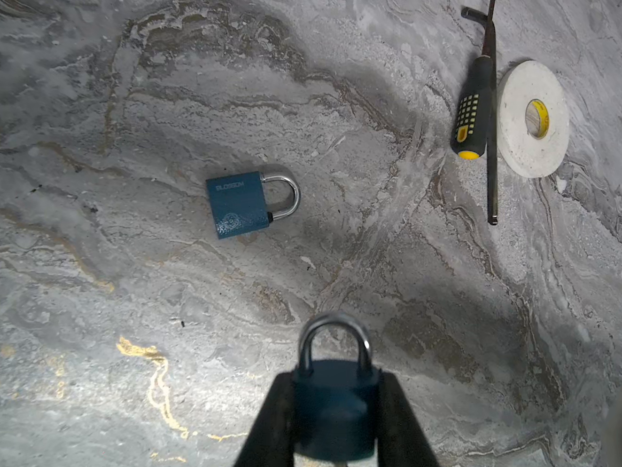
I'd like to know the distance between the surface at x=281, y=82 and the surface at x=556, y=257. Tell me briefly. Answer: Somewhere around 0.363 m.
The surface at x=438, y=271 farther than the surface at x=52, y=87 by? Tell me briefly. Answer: It's 0.103 m deeper.
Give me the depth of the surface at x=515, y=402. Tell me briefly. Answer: Depth: 0.334 m.
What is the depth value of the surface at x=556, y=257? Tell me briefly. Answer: The camera is 0.354 m from the surface at x=556, y=257.
